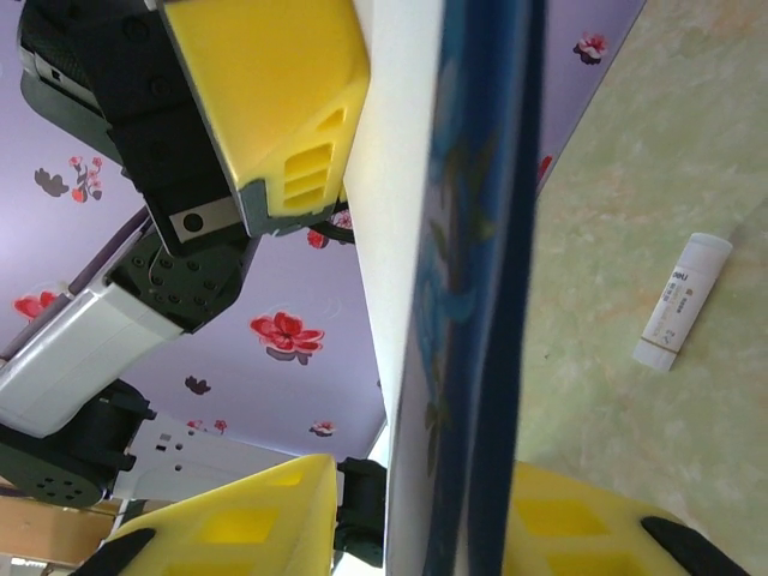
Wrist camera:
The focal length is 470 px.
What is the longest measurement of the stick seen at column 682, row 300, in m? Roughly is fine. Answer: 0.10 meters
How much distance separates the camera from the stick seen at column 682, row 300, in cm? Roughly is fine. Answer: 32 centimeters
